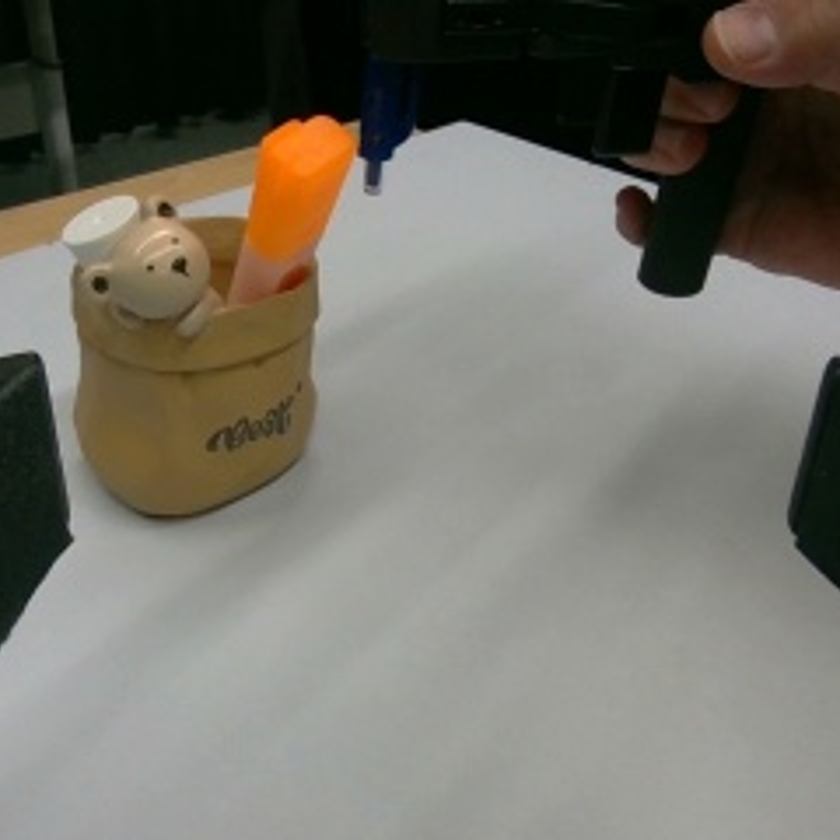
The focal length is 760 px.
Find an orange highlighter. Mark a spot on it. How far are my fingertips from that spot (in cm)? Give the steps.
Where the fingertips would meet: at (443, 463), depth ≈ 11.2 cm
Orange highlighter: at (309, 148), depth ≈ 19.6 cm
Ahead = object depth - fingertip depth = 19.6 - 11.2 = 8.4 cm
Right of the fingertips ≈ -2.6 cm
Down from the fingertips ≈ -7.6 cm
Distance = √(ahead² + right² + down²) = √(8.4² + (-2.6)² + (-7.6)²) = 11.6 cm
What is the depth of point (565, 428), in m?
0.323
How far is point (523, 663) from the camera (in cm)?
22.5
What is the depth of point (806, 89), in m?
0.238
